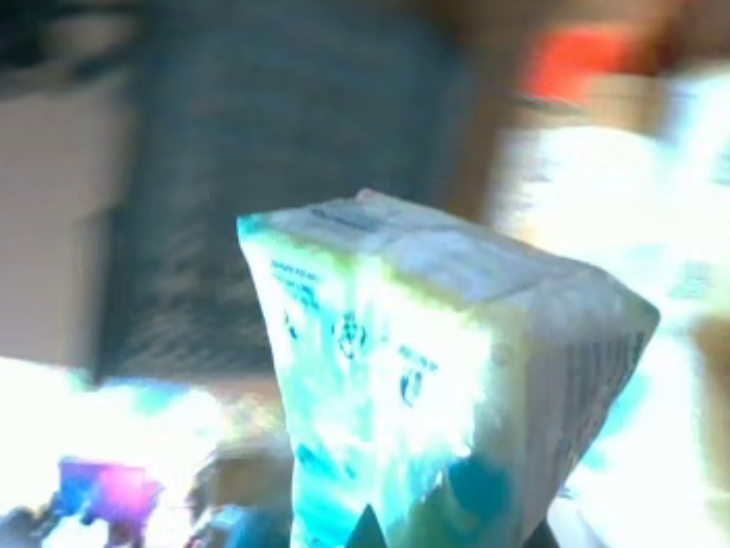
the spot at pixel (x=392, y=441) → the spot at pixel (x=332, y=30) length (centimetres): 55
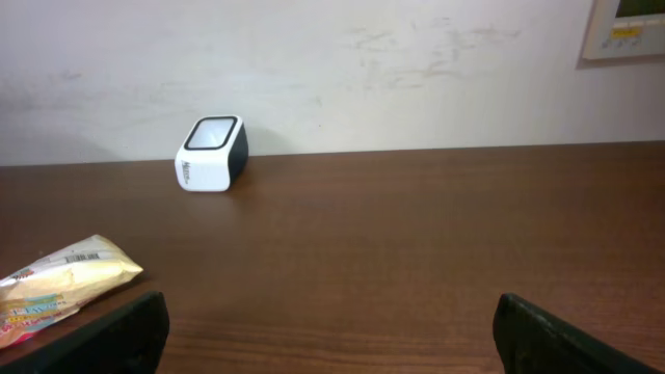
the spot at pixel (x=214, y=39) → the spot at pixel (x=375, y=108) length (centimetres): 30
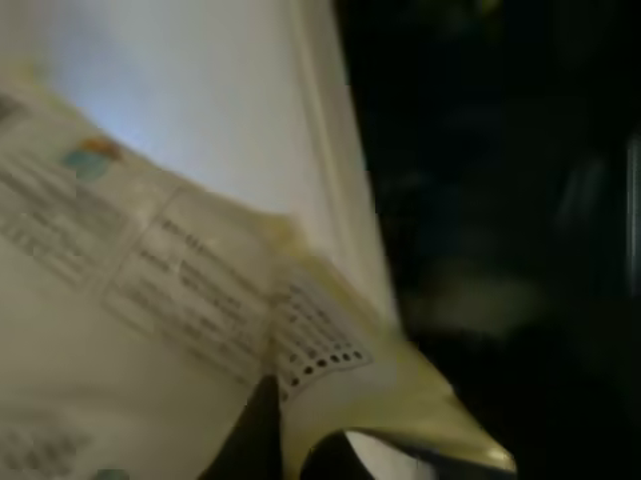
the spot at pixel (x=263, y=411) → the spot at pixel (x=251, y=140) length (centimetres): 34
